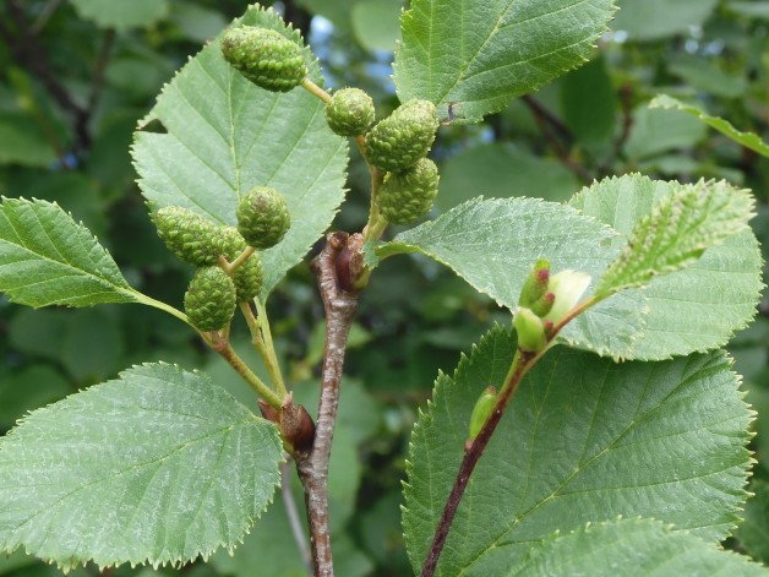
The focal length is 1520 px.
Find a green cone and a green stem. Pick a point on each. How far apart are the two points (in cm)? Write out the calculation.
Green cone: at (265, 56), depth ~ 23.7 cm
Green stem: at (263, 348), depth ~ 25.3 cm
Gap in the image plane ~ 4.6 cm
Depth gap = 25.3 - 23.7 = 1.6 cm
Straight-line distance = sqrt(gap in the image plane**2 + depth gap**2) = sqrt(4.6**2 + 1.6**2) = 4.9 cm
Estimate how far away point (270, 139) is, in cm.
27.9
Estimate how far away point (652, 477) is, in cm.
24.3
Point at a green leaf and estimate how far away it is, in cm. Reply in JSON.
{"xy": [132, 472], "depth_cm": 24.1}
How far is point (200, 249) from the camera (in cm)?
24.0
